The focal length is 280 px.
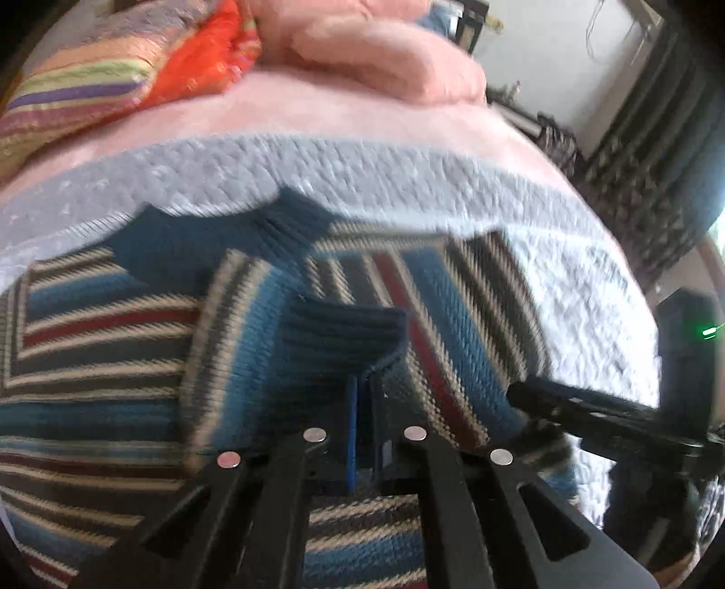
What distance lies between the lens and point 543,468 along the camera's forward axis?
14.9 centimetres

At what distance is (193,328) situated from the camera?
0.489 feet

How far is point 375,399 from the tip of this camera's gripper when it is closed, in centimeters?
3.3

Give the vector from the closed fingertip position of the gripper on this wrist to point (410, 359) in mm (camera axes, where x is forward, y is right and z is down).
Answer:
(38, 30, -2)

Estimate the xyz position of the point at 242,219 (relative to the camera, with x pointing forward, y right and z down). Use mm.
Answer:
(199, -95, -70)

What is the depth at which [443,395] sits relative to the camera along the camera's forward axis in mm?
160

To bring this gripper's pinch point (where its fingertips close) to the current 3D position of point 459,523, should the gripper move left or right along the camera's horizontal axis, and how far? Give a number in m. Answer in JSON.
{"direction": "right", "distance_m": 0.021}

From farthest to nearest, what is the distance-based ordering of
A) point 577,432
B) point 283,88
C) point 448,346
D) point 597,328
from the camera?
point 283,88
point 597,328
point 448,346
point 577,432

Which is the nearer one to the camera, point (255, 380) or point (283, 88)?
point (255, 380)

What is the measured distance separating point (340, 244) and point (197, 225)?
0.118 meters

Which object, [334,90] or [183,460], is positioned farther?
[334,90]

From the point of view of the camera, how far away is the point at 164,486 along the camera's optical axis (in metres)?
0.098

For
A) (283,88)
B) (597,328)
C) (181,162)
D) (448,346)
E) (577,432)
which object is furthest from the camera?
(283,88)

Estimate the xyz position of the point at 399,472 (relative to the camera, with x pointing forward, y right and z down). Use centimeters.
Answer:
(6.4, 1.0, 4.4)

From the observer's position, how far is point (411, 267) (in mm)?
201

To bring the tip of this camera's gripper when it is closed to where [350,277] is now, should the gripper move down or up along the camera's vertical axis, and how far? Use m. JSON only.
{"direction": "up", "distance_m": 0.055}

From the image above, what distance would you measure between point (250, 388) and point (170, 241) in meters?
0.134

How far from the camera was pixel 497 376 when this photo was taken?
171 millimetres

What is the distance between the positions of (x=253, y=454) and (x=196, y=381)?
0.264 ft

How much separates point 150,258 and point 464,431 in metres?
0.248

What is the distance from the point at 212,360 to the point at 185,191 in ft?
0.611

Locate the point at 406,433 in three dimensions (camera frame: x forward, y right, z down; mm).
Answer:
(76, 13, 38)

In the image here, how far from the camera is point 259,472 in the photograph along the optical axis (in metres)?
0.065

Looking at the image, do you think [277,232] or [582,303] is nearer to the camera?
[277,232]

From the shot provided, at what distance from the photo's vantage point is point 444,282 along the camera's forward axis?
198mm

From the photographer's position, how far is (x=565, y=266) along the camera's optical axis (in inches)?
11.98

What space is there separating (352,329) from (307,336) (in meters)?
0.029
